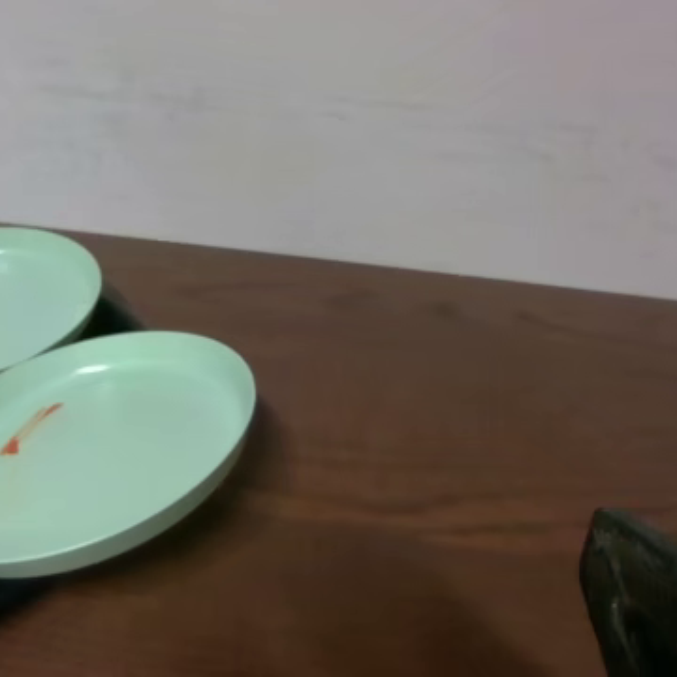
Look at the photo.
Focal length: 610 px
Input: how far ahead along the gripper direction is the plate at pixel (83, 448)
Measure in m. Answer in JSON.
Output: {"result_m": 0.208}
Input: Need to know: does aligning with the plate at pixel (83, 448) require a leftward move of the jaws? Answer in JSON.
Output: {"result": true}
